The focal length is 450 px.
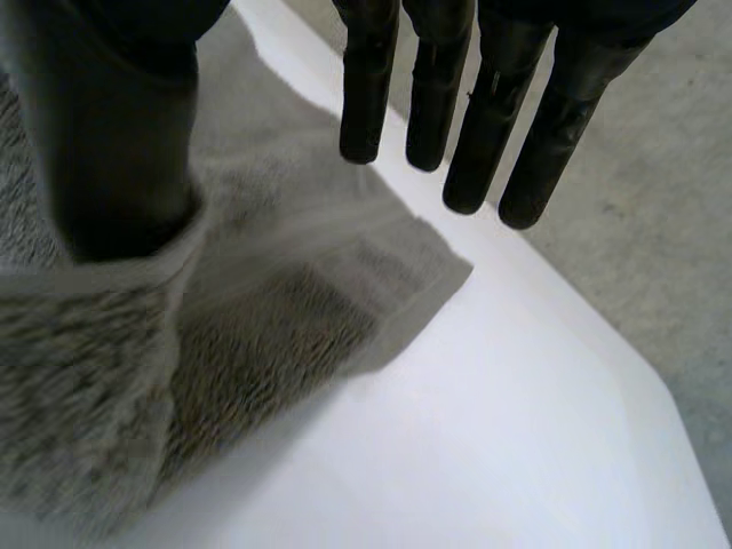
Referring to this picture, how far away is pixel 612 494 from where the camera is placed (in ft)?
1.038

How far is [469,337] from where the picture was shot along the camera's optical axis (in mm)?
340

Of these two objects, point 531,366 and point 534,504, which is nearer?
point 534,504

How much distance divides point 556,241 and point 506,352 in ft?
1.119

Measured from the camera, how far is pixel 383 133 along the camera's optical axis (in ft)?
1.890

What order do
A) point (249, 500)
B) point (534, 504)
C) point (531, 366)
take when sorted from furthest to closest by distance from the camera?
point (531, 366) → point (534, 504) → point (249, 500)

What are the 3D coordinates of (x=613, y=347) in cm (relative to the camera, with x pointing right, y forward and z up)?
(32.8, 58.4, -10.0)

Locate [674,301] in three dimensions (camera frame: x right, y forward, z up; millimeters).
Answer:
(425, 607, -42)

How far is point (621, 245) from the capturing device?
611 mm

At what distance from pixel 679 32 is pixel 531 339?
1.347ft

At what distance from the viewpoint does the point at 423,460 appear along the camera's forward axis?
0.222m

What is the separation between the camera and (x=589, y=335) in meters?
0.547

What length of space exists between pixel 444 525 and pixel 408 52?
612 millimetres

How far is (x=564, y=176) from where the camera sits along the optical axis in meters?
0.613

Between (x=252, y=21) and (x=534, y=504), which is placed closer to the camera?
(x=534, y=504)

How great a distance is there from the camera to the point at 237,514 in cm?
15.3

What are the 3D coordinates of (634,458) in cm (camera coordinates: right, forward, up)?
(23.4, 38.4, -16.1)

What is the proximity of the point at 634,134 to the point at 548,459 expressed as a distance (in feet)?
1.509

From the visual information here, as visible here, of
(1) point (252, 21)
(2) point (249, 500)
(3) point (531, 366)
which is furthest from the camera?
(1) point (252, 21)

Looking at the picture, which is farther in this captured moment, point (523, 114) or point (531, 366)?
point (523, 114)

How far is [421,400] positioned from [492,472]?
0.055m

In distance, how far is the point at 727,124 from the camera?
52.5 cm

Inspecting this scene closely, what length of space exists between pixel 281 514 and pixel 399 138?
1.685ft
